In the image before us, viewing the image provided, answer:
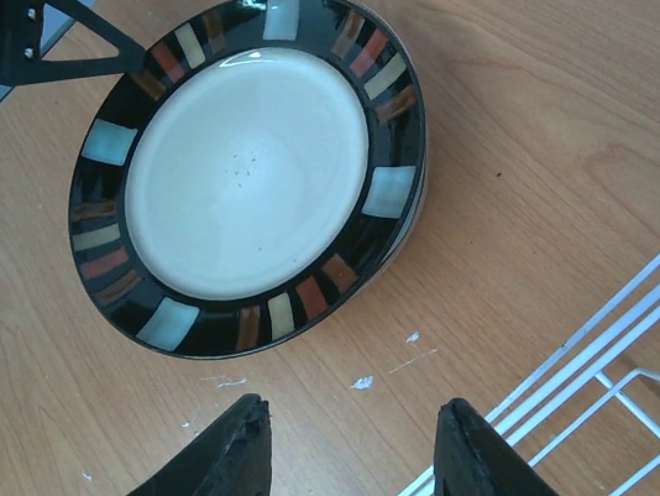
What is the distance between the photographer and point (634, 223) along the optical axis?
24.0cm

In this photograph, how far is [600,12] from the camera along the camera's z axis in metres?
0.27

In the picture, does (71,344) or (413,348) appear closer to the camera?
(413,348)

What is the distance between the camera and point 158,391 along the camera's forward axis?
1.054 ft

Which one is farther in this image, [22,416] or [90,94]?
[90,94]

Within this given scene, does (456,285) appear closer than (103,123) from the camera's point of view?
Yes

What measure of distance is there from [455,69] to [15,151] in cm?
38.7

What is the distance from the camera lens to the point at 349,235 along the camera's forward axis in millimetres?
252

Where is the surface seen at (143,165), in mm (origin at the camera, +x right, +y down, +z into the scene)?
(-118, -53, 312)

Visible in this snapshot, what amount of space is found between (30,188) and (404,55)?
0.35 meters

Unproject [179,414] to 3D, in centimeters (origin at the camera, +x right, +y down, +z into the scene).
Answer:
(-9.6, 10.7, 31.1)

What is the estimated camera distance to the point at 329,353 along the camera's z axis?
0.28 m

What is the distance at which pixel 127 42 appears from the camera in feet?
1.01

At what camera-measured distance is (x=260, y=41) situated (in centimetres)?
30.3

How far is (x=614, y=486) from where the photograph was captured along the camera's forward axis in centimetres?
21.6

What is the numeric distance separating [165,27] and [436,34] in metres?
0.23

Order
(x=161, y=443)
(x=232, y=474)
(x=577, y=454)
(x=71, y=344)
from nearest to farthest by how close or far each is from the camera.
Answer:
(x=232, y=474), (x=577, y=454), (x=161, y=443), (x=71, y=344)

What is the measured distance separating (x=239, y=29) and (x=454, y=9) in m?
0.14

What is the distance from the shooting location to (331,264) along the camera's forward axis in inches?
9.89

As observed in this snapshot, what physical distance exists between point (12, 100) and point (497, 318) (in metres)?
0.47

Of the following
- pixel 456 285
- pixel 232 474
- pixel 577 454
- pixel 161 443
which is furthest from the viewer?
pixel 161 443

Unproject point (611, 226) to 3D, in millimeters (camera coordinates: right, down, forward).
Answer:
(146, -11, 244)

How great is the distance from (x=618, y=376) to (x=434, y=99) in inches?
7.36
